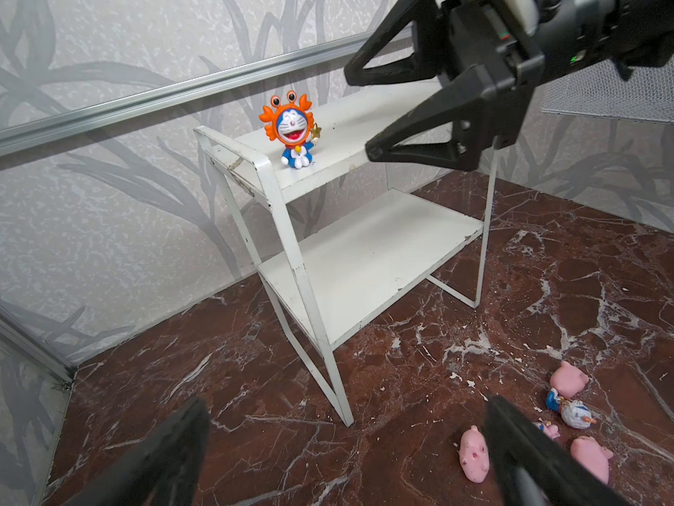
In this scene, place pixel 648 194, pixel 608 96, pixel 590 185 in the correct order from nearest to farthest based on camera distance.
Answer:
pixel 608 96 < pixel 648 194 < pixel 590 185

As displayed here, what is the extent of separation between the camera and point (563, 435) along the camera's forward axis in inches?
13.19

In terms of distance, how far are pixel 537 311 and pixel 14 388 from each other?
928 mm

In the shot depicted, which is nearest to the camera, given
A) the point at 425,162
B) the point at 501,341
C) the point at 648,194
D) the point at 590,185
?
the point at 425,162

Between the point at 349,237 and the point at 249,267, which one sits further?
the point at 249,267

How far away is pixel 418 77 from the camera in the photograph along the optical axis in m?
0.231

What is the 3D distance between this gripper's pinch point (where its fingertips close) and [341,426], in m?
0.355

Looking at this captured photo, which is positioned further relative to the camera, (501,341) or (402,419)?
(501,341)

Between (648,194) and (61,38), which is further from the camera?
(648,194)

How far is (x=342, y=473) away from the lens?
0.360 meters

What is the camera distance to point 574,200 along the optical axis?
723mm

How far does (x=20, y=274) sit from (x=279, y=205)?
62.8 centimetres

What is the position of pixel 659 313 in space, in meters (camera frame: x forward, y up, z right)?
(0.416, -0.086, 0.494)

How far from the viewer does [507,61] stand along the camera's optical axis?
15.1cm

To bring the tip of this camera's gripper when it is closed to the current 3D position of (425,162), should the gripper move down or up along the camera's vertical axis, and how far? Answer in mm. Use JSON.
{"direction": "up", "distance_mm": 110}

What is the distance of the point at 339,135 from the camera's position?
282 mm

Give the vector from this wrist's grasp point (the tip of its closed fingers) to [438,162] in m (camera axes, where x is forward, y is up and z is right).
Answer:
(0.103, 0.110, 0.069)

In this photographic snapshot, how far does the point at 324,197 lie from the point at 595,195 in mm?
677

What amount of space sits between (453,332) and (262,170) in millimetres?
412

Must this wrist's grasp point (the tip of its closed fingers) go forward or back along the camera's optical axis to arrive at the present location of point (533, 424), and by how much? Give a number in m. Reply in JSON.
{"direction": "back", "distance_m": 0.020}

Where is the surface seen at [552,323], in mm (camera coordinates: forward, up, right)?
(443, -106, 347)

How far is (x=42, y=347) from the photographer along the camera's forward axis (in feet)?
1.925

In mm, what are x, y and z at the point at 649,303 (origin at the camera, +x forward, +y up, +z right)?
(430, -75, 494)

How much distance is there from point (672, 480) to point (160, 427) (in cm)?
48.4

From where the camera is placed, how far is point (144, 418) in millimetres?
483

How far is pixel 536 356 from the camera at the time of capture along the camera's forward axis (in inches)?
16.21

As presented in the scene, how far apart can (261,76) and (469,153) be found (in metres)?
0.506
